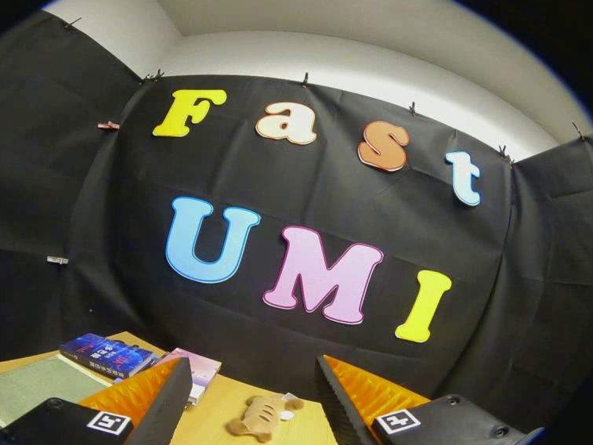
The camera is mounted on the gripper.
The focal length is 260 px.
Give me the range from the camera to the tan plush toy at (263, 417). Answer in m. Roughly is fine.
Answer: about 0.45 metres
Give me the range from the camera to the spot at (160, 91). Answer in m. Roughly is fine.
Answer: about 1.11 metres
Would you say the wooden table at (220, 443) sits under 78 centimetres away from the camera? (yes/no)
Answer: yes
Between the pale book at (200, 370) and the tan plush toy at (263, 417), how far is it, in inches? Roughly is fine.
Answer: about 9 inches
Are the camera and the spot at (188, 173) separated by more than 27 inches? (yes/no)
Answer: yes
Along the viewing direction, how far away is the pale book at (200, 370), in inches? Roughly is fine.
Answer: about 22 inches
